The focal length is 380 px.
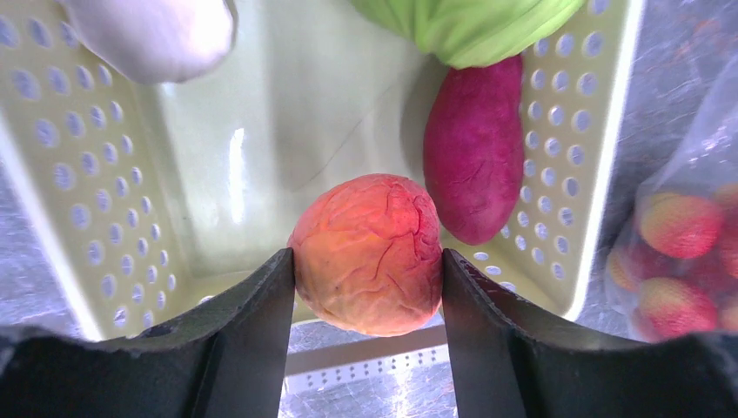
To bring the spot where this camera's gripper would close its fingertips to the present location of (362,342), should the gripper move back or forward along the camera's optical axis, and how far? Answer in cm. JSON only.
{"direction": "forward", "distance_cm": 2.6}

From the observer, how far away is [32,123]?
115 mm

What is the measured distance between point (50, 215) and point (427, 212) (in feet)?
0.41

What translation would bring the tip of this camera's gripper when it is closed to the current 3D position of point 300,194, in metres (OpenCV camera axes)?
(-0.041, -0.027, 0.066)

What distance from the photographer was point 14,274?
0.664ft

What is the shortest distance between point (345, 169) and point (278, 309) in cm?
11.6

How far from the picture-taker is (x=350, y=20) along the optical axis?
18.5cm

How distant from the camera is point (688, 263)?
22.3cm

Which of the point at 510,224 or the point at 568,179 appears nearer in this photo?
the point at 568,179

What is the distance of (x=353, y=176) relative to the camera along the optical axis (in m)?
0.22

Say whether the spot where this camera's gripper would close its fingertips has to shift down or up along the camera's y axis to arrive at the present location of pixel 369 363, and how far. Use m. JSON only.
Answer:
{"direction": "down", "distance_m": 0.050}

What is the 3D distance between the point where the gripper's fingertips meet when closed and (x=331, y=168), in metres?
0.08

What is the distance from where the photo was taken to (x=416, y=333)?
17.9cm

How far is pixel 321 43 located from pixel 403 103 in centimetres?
5.2

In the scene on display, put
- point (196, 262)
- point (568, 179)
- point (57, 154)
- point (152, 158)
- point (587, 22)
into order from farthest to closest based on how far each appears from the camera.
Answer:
point (196, 262) > point (152, 158) > point (568, 179) > point (587, 22) > point (57, 154)

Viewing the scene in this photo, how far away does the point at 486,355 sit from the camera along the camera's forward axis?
0.09 metres

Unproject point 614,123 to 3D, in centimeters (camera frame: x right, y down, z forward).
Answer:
(9.4, -3.4, 14.6)

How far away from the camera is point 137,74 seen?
150 millimetres

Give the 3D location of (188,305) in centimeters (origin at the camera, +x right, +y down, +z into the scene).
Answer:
(-10.3, 5.3, 20.7)

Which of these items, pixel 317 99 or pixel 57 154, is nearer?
pixel 57 154

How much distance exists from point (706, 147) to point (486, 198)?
202 millimetres

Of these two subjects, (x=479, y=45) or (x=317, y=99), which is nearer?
(x=479, y=45)

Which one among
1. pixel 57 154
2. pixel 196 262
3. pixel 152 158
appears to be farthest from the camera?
pixel 196 262

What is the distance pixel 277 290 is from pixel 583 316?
0.29 m

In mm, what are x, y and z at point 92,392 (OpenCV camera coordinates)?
(-33, 21, 43)

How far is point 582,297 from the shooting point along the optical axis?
17.8 cm

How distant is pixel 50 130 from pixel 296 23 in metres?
0.11
